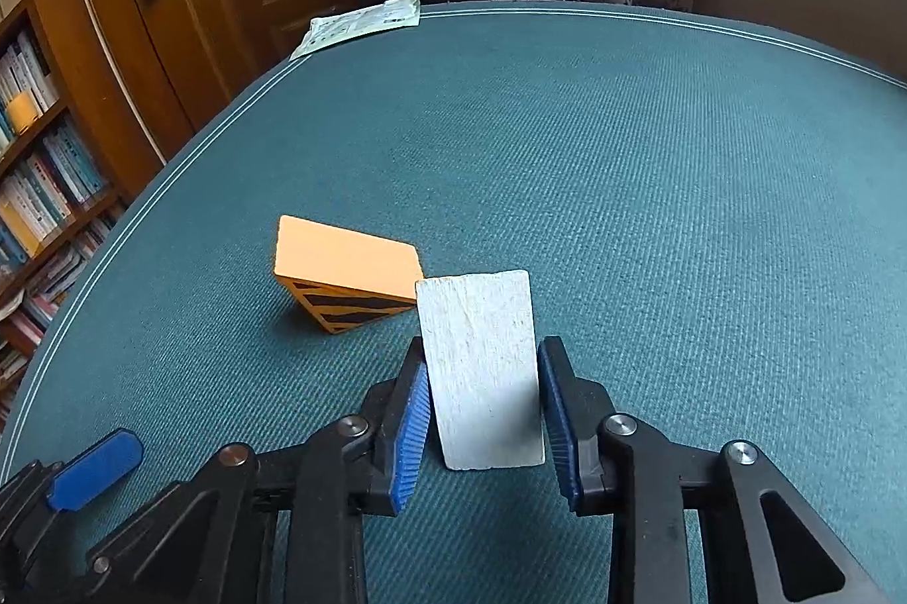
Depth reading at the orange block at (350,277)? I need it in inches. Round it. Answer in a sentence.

In this image, the depth of the orange block at (350,277) is roughly 5 in.

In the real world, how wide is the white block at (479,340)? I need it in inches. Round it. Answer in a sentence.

For the white block at (479,340), the width is 1 in.

